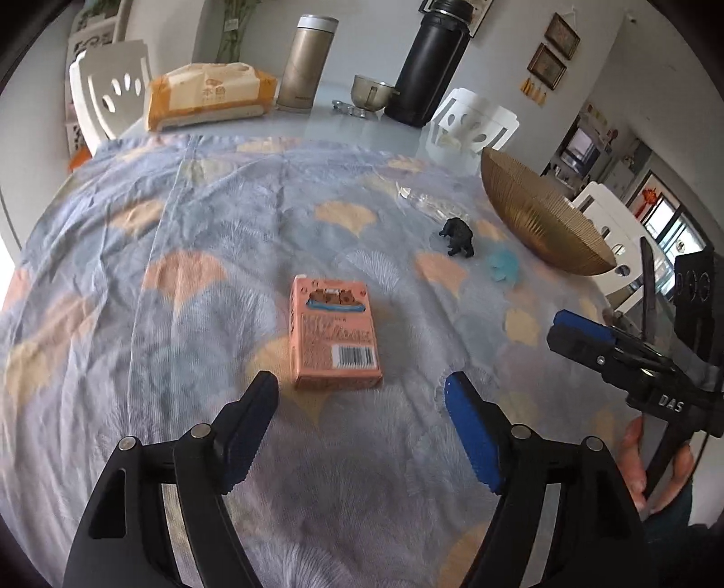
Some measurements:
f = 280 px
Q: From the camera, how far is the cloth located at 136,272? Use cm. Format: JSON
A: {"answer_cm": 12.9}
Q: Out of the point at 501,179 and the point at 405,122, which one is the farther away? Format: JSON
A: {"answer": "point at 405,122"}
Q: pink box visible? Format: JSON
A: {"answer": true}
